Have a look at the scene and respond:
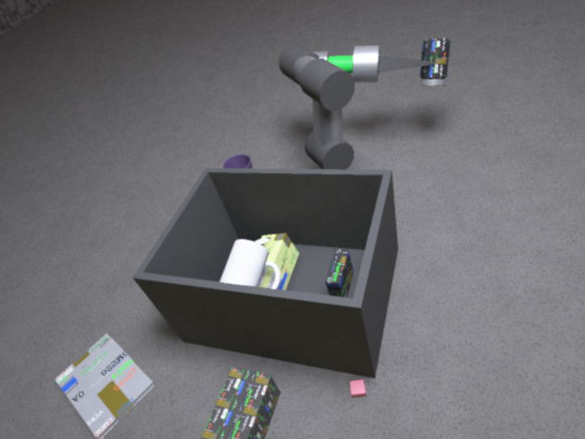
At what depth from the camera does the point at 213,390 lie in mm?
790

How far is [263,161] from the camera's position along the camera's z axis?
128.6 cm

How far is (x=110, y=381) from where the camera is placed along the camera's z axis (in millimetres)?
842

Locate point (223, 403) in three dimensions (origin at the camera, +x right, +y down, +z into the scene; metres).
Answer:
(-0.113, 0.302, 0.695)

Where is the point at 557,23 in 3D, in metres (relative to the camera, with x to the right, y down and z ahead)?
(0.907, -0.670, 1.470)

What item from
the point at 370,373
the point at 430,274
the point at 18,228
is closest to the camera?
the point at 370,373

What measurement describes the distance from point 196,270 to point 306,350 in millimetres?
298

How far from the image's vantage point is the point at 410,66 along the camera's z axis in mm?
990

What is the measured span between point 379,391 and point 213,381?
0.309 meters

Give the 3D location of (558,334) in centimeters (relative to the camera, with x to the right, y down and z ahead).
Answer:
(45.1, 19.5, 72.2)

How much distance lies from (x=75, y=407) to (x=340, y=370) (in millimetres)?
517

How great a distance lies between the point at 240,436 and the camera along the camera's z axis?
2.134 ft

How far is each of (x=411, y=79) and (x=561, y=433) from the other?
1125mm

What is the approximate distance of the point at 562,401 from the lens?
649 mm

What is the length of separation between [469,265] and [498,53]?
91.5 centimetres

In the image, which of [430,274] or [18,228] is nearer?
[430,274]

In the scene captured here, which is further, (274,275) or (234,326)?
(274,275)

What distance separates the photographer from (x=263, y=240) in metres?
0.911

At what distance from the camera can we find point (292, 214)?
3.056ft

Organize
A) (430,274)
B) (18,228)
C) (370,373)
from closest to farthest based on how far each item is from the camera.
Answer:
(370,373), (430,274), (18,228)

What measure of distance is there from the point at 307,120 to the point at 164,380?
2.966 ft

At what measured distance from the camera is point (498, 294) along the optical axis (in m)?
0.799

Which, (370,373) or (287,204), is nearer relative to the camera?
(370,373)
